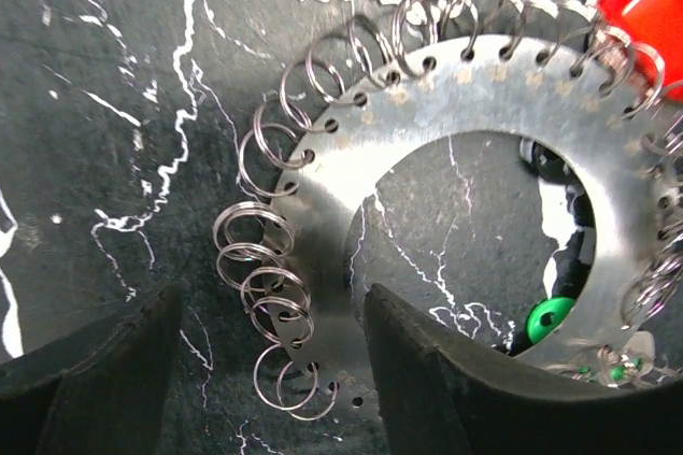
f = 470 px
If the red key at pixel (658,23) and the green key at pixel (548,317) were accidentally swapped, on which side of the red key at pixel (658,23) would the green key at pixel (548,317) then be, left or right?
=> right
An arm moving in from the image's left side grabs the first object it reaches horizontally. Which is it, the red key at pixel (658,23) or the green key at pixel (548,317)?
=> the green key
